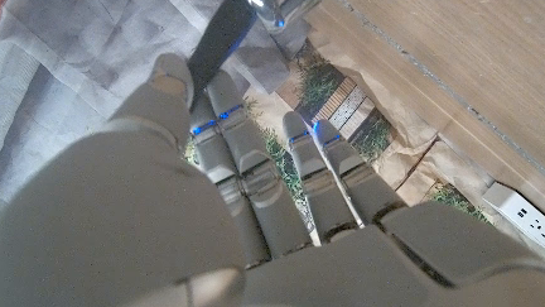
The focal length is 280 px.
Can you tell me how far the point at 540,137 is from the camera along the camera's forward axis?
0.27m

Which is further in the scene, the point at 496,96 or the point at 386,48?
the point at 386,48

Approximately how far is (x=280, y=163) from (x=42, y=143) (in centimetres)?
62.2

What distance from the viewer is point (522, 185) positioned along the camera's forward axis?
467 millimetres

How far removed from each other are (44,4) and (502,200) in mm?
1088

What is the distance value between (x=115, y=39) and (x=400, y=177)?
0.72 meters

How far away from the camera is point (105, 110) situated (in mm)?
740

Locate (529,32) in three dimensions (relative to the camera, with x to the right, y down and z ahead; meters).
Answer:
(0.158, -0.068, 0.169)

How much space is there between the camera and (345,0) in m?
0.35

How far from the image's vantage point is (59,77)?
0.72m

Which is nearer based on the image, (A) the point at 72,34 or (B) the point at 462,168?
(B) the point at 462,168

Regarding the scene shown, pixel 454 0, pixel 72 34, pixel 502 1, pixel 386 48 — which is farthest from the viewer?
pixel 72 34

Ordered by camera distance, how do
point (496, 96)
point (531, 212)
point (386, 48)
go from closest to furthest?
point (496, 96)
point (386, 48)
point (531, 212)

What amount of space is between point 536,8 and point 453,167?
1.725ft

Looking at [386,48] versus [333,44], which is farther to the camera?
[333,44]

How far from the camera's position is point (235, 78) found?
651 mm

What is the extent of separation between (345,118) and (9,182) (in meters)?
0.89

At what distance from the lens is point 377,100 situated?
1.976ft

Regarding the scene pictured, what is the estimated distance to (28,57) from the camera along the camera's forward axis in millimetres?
734

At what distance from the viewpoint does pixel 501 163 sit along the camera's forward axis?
450 millimetres

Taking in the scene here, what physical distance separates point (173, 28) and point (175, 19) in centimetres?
1.9

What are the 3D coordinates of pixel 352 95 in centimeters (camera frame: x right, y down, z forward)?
(17.3, -11.2, 60.6)

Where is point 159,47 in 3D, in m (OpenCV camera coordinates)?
(-0.258, -0.222, 0.692)
